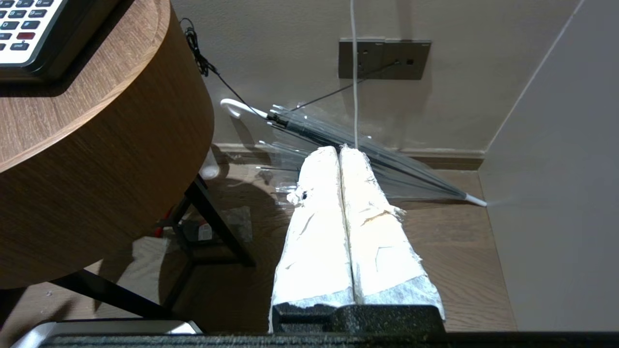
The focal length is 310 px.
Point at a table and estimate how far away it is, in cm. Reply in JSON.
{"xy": [96, 169], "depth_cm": 27.1}
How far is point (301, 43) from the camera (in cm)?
61.6
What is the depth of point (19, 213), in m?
0.249
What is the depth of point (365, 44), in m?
0.606
